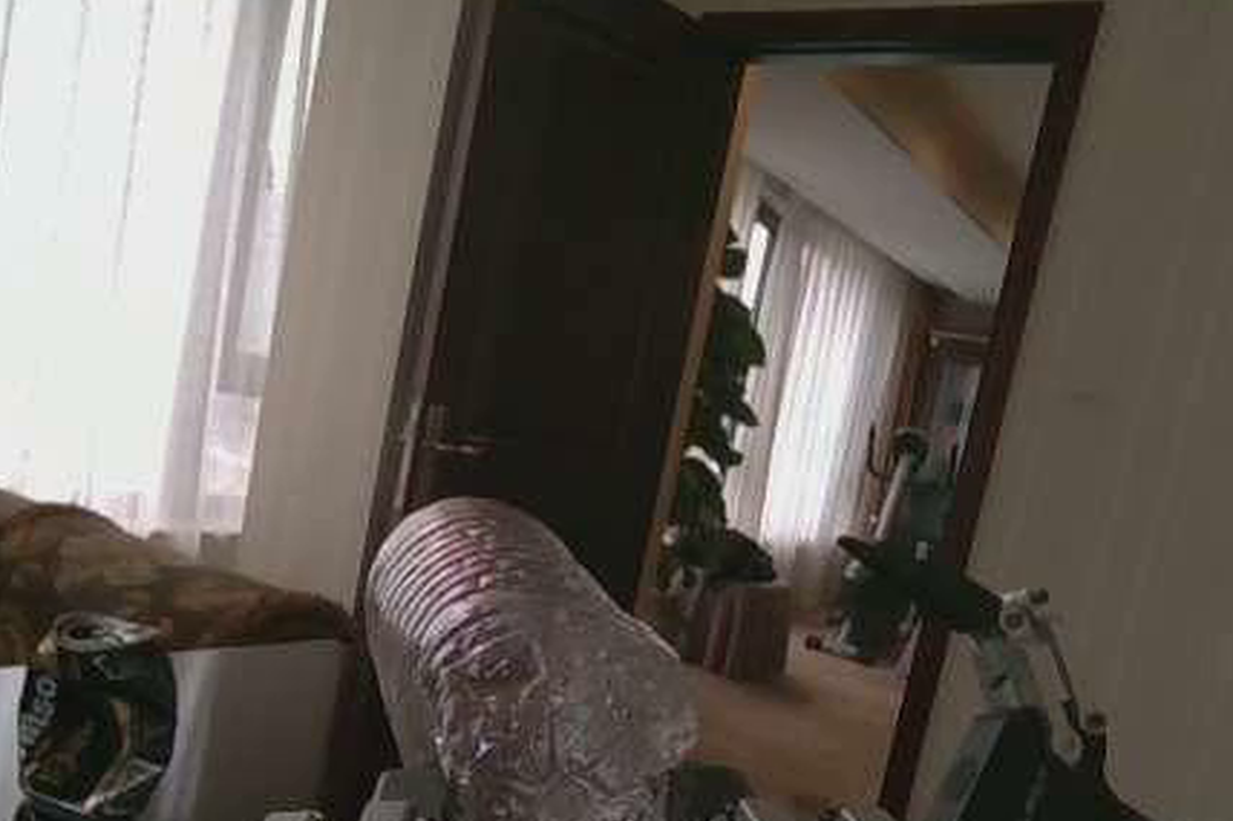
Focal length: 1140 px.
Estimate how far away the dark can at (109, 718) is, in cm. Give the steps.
Actual span ~ 7.4 cm
Opposite edges: (18, 718), (174, 718)
Span in the image = 174 - 18 = 156 px
Distance from the camera = focal length * actual span / span in the image = 1140 * 7.4 / 156 = 54.1 cm
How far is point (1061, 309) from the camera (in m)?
2.222
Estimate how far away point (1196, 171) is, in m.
2.084
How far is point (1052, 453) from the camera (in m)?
2.220
